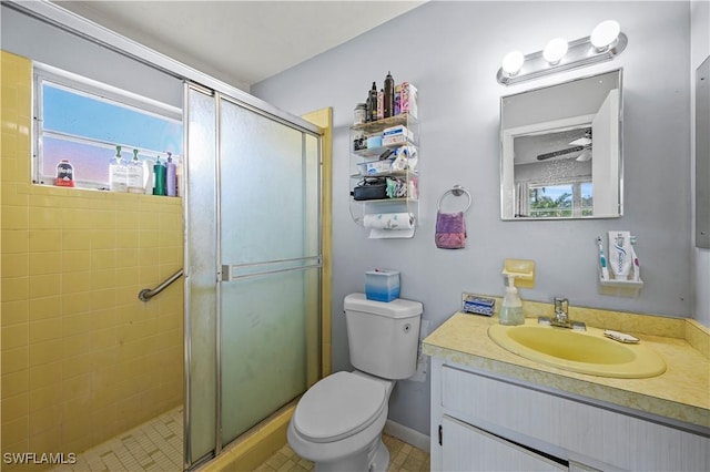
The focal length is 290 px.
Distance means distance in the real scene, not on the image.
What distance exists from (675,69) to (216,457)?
2428mm

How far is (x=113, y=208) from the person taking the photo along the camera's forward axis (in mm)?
1668

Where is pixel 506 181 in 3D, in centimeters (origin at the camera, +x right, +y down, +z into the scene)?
(69, -25, 133)

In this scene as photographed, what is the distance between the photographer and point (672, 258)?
105cm

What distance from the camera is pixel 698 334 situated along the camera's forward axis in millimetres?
939

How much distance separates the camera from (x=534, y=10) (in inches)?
50.5

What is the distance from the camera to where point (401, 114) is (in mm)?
1505

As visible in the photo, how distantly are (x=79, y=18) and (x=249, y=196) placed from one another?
31.8 inches

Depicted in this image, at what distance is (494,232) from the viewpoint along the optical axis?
1373 millimetres

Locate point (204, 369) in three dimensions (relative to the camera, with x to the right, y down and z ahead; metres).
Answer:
(-0.67, 0.60, 1.30)

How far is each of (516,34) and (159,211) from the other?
2.21m

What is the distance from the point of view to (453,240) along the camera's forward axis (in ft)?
4.72

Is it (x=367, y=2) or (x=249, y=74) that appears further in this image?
(x=249, y=74)

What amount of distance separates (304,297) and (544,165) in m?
1.47

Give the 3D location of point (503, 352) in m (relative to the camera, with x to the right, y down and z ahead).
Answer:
(0.48, 0.38, 0.93)

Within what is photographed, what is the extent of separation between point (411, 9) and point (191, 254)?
5.62 feet

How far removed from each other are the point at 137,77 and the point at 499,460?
2653 mm

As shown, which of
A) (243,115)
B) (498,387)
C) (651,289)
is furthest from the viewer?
(243,115)

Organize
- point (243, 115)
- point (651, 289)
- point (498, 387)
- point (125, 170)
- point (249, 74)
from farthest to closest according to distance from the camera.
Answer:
point (249, 74) > point (125, 170) > point (243, 115) > point (651, 289) > point (498, 387)

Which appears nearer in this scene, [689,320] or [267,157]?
[689,320]

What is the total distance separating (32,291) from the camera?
1396 millimetres

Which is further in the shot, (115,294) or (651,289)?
(115,294)

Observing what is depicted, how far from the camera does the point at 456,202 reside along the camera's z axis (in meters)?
1.48
